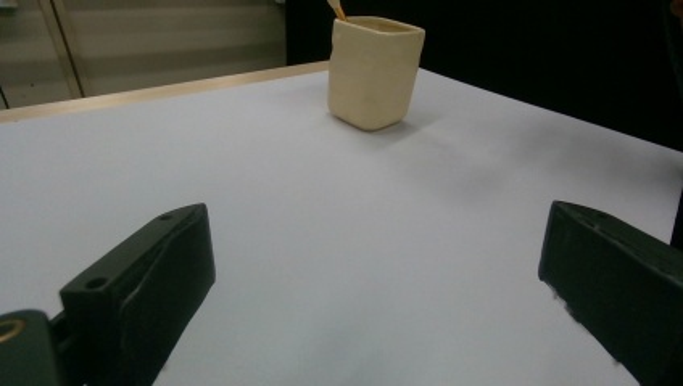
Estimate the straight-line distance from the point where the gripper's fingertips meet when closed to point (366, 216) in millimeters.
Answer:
168

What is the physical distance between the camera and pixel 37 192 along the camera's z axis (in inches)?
10.12

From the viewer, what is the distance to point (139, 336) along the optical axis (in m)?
0.06

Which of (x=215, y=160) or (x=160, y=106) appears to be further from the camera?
(x=160, y=106)

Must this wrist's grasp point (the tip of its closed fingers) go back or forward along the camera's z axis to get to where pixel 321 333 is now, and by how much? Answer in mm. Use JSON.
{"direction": "forward", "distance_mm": 77}

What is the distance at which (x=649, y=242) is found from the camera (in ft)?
0.20

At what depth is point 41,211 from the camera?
24.1 cm

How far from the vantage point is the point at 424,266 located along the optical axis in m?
0.24

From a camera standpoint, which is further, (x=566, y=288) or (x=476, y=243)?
(x=476, y=243)

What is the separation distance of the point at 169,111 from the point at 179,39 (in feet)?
4.07

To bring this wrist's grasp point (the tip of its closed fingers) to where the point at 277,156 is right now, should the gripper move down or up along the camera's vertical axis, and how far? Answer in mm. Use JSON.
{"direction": "up", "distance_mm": 43}

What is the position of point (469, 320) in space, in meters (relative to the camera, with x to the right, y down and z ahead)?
(0.077, 0.077, 0.209)

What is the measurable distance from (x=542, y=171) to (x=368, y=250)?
0.25 m

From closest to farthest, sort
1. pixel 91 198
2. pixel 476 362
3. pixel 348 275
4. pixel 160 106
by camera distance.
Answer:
pixel 476 362, pixel 348 275, pixel 91 198, pixel 160 106

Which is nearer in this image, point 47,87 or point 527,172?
point 527,172

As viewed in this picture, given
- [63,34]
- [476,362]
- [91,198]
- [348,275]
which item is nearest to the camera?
[476,362]

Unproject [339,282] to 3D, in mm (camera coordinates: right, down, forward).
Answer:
(-2, 57, 222)

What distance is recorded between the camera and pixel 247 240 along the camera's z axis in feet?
0.80

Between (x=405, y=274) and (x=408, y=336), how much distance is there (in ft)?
0.15

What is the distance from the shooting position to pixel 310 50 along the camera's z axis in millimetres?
1356

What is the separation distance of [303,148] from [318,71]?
12.87 inches

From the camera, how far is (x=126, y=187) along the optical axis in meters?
0.27

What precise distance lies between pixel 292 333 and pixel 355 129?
27.3cm

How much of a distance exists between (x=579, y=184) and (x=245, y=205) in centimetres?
33.8

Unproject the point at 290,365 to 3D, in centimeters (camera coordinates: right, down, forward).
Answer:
(-2.5, 8.7, 17.4)

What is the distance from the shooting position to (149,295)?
6.6 cm

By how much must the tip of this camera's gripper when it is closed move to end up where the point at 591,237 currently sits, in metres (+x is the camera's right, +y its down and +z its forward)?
(0.037, 0.001, -0.049)
